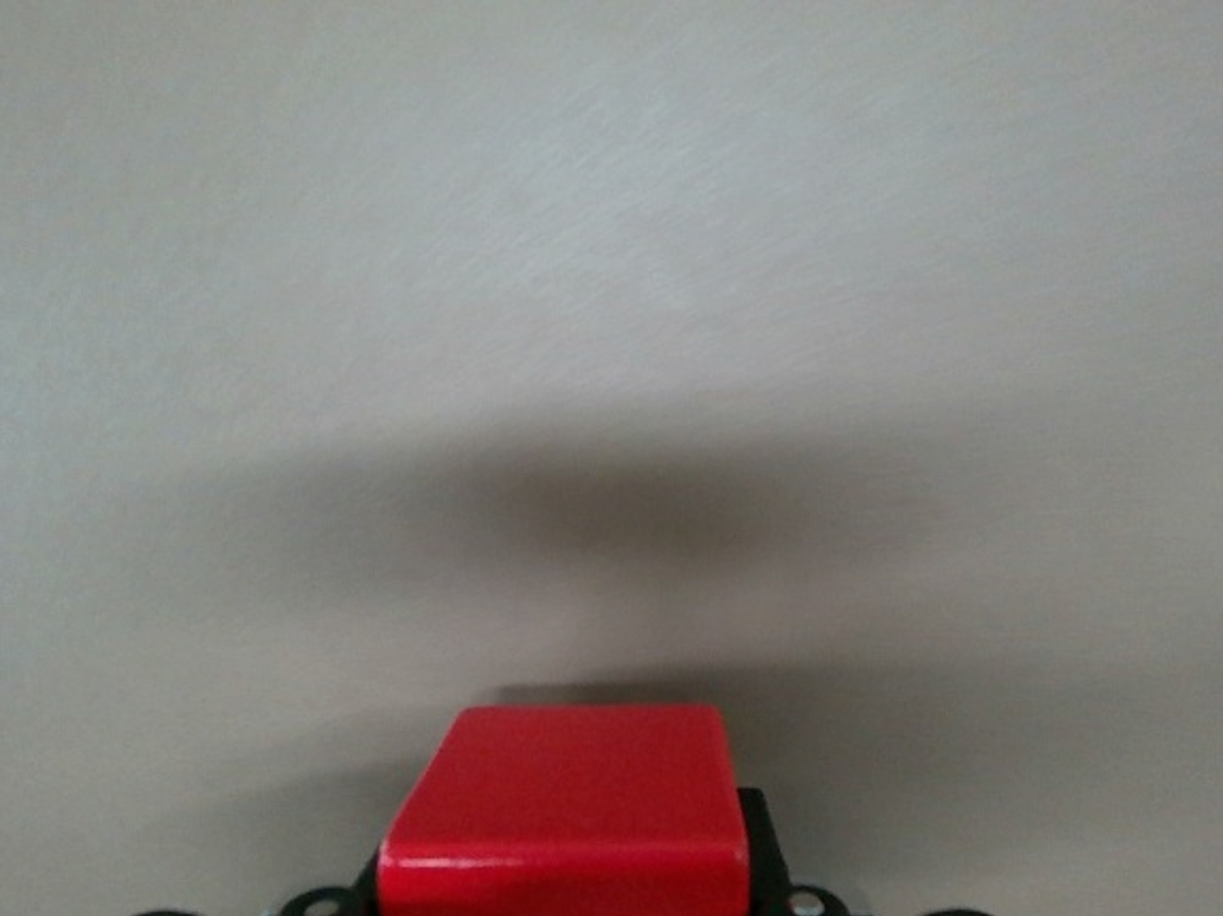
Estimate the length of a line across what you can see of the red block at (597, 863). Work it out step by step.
Real size ≈ 4.8 cm
Edges: (380, 863), (746, 863)
Apparent size = 746 − 380 = 366 px
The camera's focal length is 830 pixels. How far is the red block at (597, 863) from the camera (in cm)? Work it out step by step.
Depth = focal length × real size ÷ apparent size = 830 × 4.8 ÷ 366 = 10.9 cm
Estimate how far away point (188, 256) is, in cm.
14.8
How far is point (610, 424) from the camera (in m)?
0.154
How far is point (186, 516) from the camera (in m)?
0.158
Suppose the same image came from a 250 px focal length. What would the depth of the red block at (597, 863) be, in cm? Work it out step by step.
Depth = focal length × real size ÷ apparent size = 250 × 4.8 ÷ 366 = 3.3 cm
